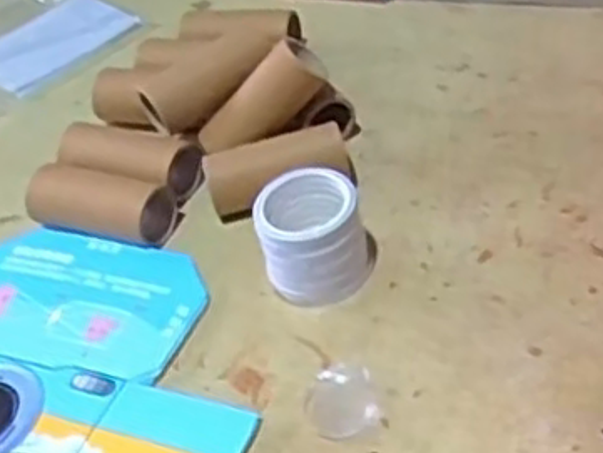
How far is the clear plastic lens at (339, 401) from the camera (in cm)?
40.5
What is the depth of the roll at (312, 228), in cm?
45.7
